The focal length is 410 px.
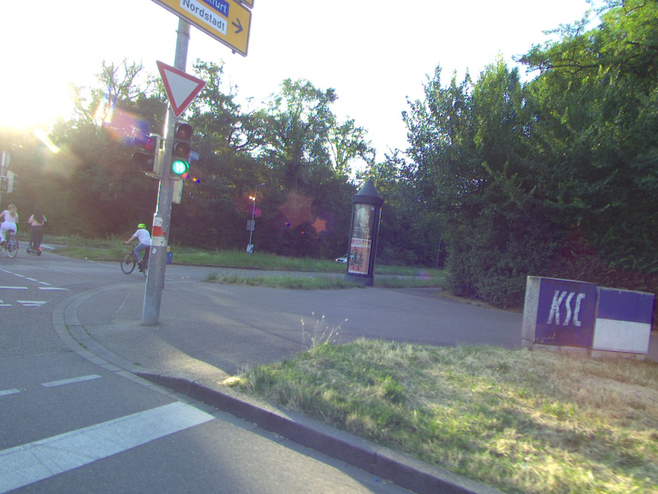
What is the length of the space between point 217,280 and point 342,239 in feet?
158

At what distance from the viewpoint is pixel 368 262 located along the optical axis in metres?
20.5

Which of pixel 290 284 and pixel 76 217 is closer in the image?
pixel 290 284

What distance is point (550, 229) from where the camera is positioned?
45.3 ft

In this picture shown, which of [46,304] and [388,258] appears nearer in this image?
[46,304]

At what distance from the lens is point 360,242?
20518 millimetres

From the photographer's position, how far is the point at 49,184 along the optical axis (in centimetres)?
3333

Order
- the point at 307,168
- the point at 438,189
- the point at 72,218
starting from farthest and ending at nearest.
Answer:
the point at 307,168 → the point at 72,218 → the point at 438,189

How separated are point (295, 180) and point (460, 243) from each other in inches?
1451

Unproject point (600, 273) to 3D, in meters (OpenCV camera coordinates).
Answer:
(8.84, 0.81, 12.73)

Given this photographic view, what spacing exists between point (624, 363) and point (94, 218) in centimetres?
4081

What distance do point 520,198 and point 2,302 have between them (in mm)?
13755

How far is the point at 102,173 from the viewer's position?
34.1 metres

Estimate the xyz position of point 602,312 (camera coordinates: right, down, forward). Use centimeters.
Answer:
(488, 111, 695)

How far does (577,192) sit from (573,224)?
111 cm

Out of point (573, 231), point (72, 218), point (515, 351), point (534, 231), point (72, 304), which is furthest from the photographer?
point (72, 218)

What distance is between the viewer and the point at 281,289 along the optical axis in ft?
46.7

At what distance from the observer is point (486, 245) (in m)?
15.3

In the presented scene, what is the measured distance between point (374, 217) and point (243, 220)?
2942cm

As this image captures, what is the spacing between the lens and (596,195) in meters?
12.8

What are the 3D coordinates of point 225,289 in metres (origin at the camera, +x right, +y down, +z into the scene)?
(-3.20, 1.27, 12.83)

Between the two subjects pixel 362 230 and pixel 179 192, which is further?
pixel 362 230

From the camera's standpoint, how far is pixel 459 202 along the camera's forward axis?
53.2ft
